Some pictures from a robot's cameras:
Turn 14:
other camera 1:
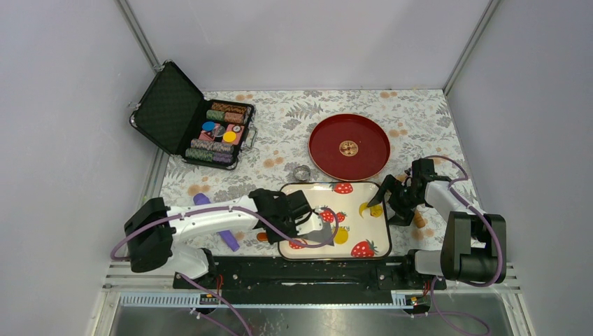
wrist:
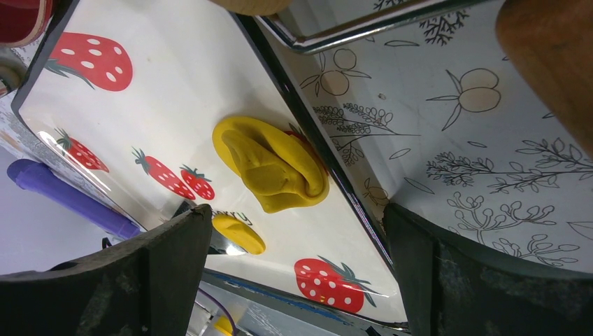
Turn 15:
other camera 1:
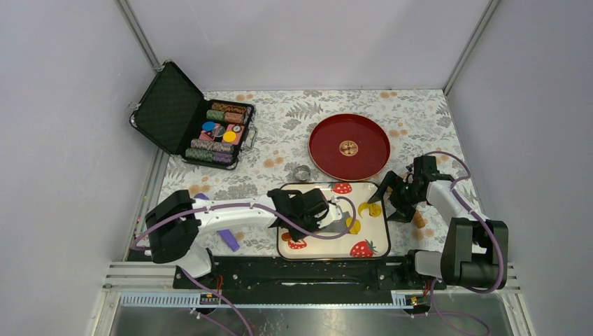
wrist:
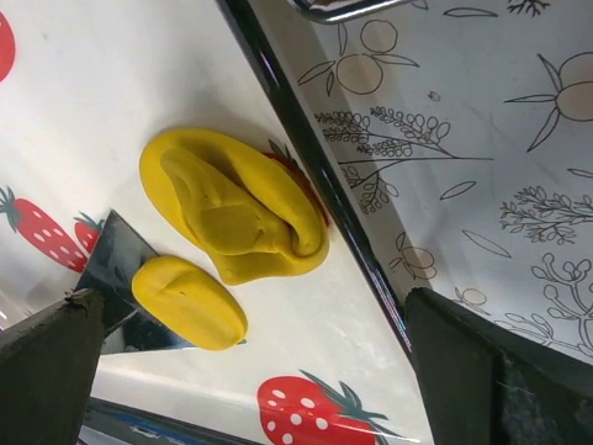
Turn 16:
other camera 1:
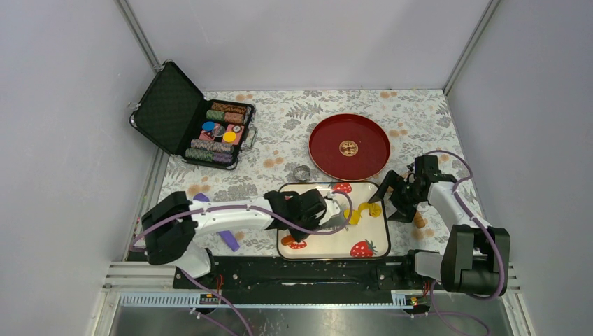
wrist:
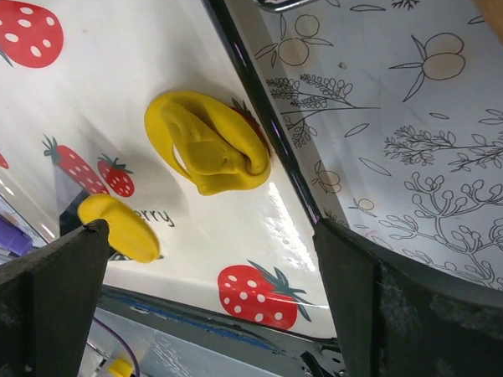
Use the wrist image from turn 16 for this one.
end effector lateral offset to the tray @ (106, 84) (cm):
6 to the left
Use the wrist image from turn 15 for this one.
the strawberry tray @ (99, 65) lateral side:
left
